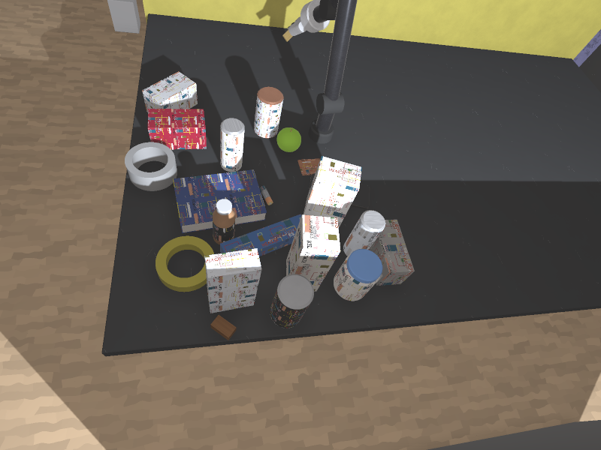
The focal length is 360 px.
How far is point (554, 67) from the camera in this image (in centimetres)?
150.9

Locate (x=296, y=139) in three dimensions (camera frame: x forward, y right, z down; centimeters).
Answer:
(92.7, -1.1, -22.1)

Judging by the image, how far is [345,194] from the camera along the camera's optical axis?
76.4cm

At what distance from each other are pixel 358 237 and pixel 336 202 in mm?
94

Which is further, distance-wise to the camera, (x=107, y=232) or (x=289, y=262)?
(x=107, y=232)

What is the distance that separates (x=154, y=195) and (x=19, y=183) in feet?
4.530

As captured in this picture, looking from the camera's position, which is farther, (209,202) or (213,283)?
(209,202)

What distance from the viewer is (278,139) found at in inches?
36.83

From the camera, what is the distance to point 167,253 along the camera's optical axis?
2.380ft

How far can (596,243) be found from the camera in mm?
1004

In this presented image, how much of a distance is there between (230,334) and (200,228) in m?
0.247

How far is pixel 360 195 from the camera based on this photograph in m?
0.924

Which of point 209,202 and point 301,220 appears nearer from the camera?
point 301,220

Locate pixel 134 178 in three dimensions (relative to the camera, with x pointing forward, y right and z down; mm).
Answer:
(797, -368, -103)

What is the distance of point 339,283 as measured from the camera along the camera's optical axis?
74.3cm

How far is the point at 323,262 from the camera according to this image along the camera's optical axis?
0.648 m

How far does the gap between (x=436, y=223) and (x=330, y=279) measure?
0.343 meters
